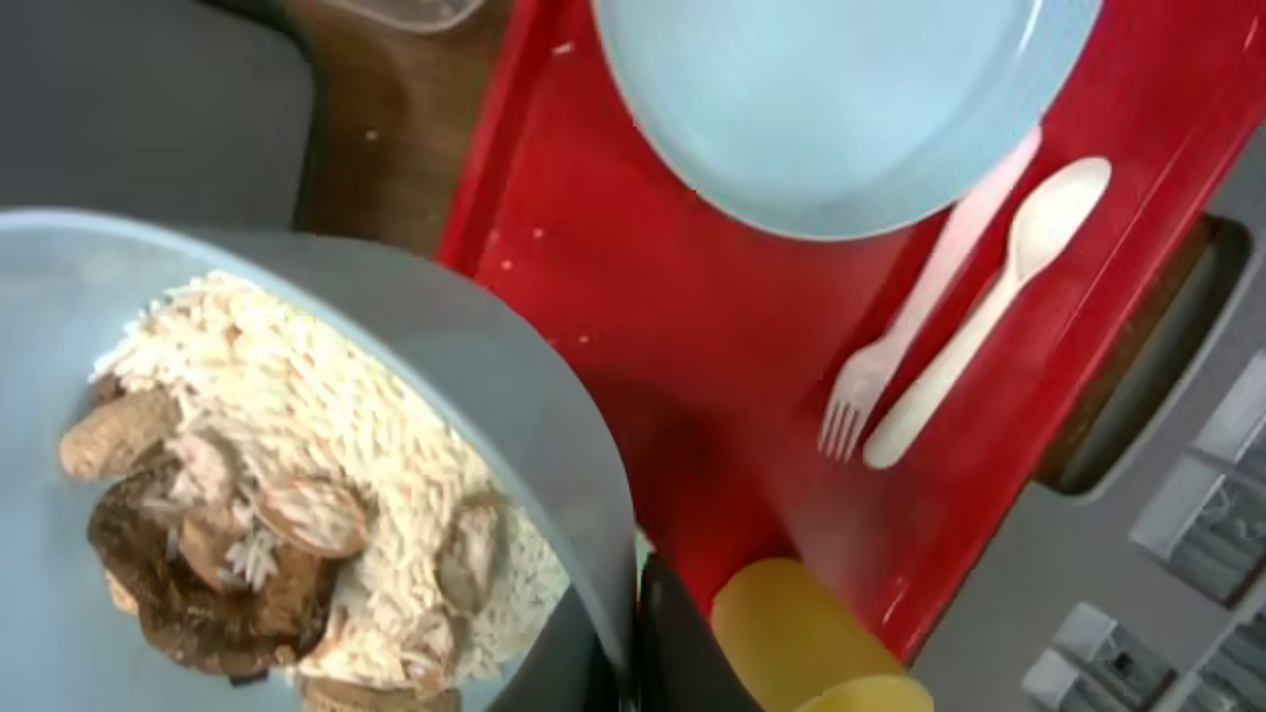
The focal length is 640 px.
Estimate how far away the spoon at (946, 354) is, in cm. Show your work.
True size ≈ 15.7 cm
Edges: (867, 461), (1093, 159)
Apparent size = √((1093 − 867)² + (461 − 159)²) = 377 px
Depth = focal length × true size / apparent size = 640 × 15.7 / 377 = 26.7 cm
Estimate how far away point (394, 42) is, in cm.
19.7
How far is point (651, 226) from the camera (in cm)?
23.8
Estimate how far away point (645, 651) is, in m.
0.073
